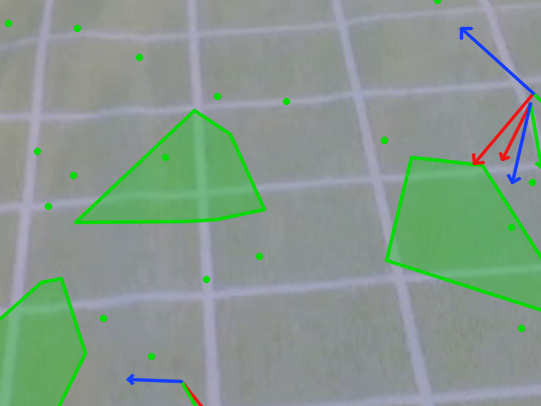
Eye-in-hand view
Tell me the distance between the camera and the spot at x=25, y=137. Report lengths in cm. The spot at x=25, y=137 has a depth from the camera of 36.1 centimetres.
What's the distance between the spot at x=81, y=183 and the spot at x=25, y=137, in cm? The estimated distance from the spot at x=25, y=137 to the spot at x=81, y=183 is 3.0 centimetres.
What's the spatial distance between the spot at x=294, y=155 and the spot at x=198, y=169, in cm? A string stretched from the spot at x=294, y=155 to the spot at x=198, y=169 would measure 2.8 centimetres.
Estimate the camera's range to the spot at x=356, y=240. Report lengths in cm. The spot at x=356, y=240 appears at a camera distance of 32.0 centimetres.
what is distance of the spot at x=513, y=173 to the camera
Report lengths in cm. Along the camera's viewing axis, the spot at x=513, y=173 is 33.8 centimetres out.
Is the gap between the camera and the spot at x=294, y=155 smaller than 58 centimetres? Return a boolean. true
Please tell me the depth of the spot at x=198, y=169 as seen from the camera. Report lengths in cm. The camera sees the spot at x=198, y=169 at a depth of 34.6 centimetres.
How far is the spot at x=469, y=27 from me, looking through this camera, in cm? The picture puts the spot at x=469, y=27 at a depth of 39.5 centimetres.
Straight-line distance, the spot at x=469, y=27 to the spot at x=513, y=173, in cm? In the real scene, the spot at x=469, y=27 and the spot at x=513, y=173 are separated by 7.5 centimetres, point to point.
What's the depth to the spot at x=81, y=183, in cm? Looking through the camera, the spot at x=81, y=183 is about 34.3 centimetres away.
